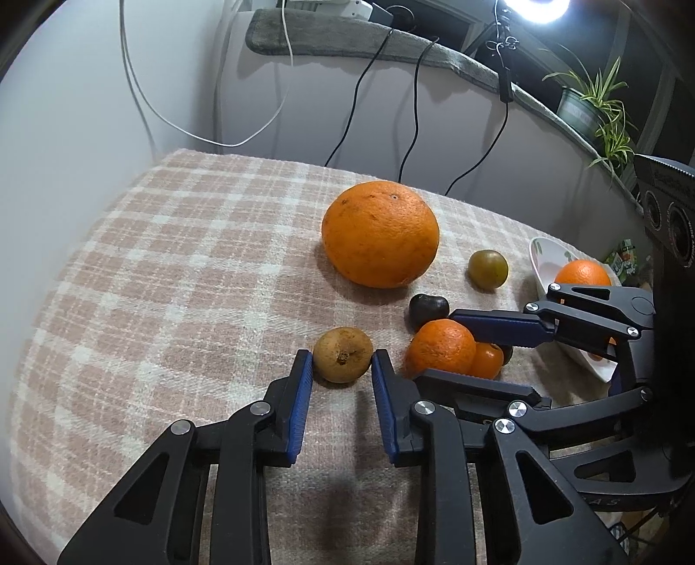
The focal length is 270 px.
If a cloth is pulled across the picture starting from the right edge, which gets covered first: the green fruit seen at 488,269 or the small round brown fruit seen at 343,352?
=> The green fruit.
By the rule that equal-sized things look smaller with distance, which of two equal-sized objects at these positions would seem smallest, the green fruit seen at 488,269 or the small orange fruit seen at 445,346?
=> The green fruit.
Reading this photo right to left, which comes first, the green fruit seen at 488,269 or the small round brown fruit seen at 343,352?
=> The green fruit.
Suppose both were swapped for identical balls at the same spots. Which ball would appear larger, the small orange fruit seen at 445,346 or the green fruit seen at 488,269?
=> The small orange fruit.
